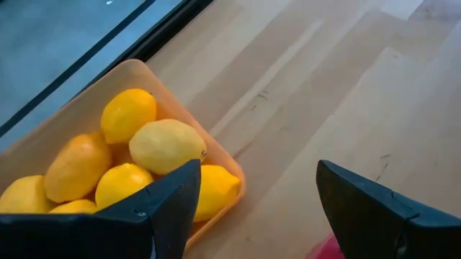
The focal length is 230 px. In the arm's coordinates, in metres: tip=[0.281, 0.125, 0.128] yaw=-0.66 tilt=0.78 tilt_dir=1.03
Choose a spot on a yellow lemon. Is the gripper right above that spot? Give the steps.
Yellow lemon: at (220, 185)
Spot straight below the gripper: (259, 207)
Error right in the image ≈ -0.034 m
Error up in the image ≈ 0.014 m
Image right, in the arm's axes = (cos(yaw), sin(yaw)) = (cos(-0.66), sin(-0.66)) = (0.790, -0.613)
Image up, in the arm's axes = (-sin(yaw), cos(yaw)) = (0.613, 0.790)
Move = error right × image right + error up × image up = -0.034 × (0.790, -0.613) + 0.014 × (0.613, 0.790) = (-0.018, 0.032) m
Goal = tip + move = (0.281, 0.125) + (-0.018, 0.032) = (0.263, 0.157) m
Distance to move = √((-0.018)² + 0.032²) = 0.037 m
Lined up (within 0.02 m)? 0.037 ≥ 0.02, so no
